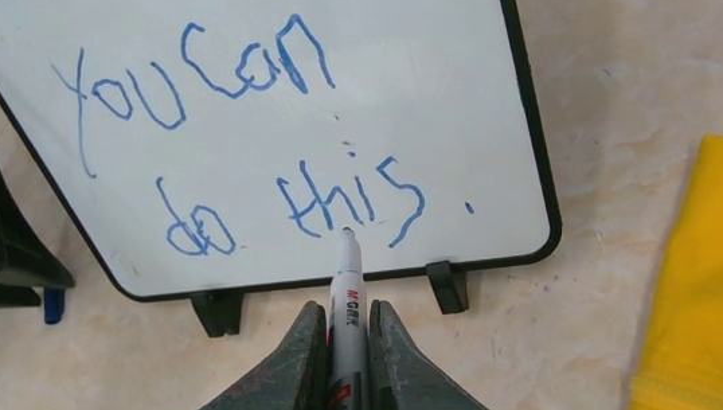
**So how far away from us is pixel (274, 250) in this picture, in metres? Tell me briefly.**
Pixel (274, 250) appears at a camera distance of 0.34 m.

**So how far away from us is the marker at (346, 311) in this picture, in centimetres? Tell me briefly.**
Measured from the camera, the marker at (346, 311) is 13 cm away.

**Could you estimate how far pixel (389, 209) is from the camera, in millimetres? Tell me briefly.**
The z-distance from the camera to pixel (389, 209) is 297 mm.

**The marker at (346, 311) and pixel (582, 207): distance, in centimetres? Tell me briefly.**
A straight line from the marker at (346, 311) to pixel (582, 207) would be 23 cm long.

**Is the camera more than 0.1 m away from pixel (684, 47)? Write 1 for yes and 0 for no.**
1

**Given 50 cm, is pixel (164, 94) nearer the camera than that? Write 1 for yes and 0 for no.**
1

